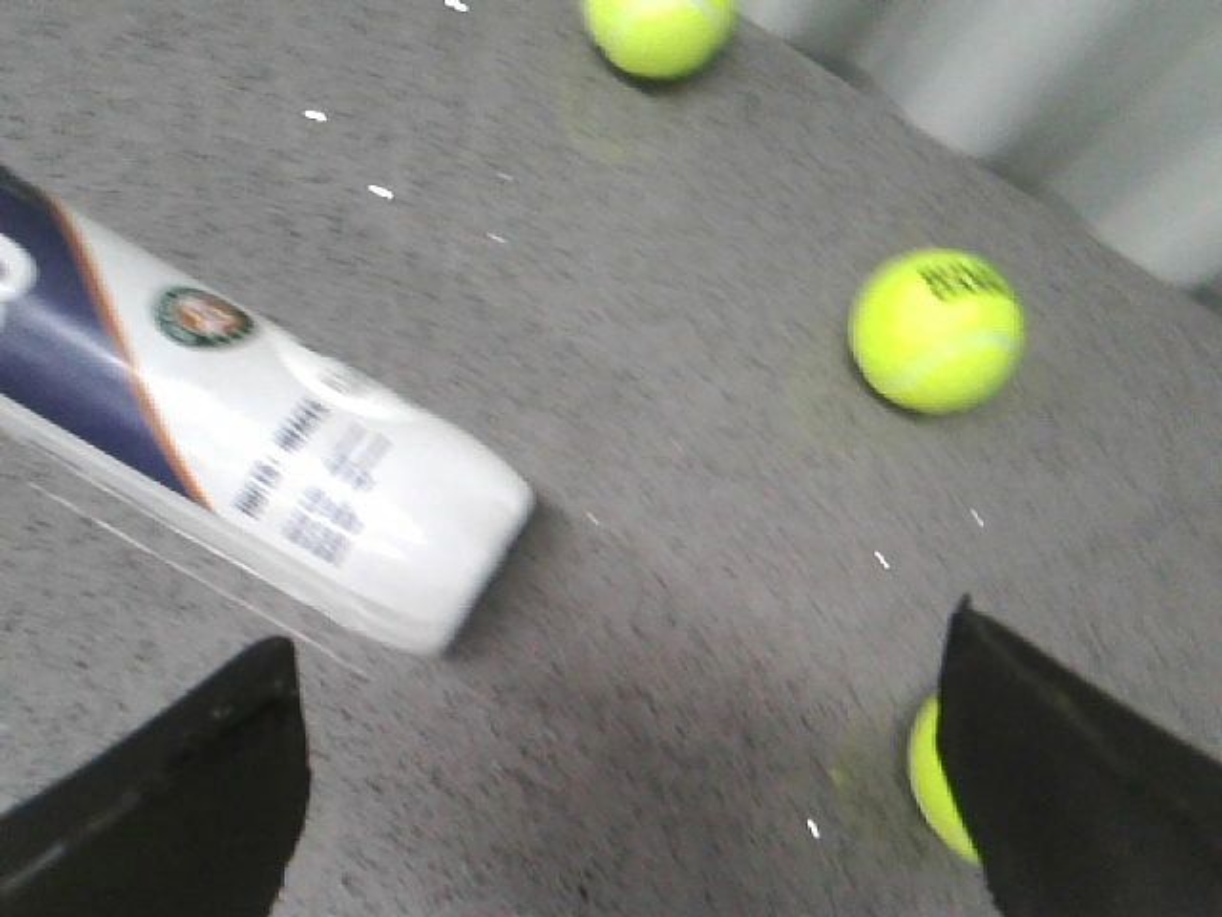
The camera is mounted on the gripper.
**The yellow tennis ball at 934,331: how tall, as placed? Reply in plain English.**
As it sits, the yellow tennis ball at 934,331 is 6.4 cm tall.

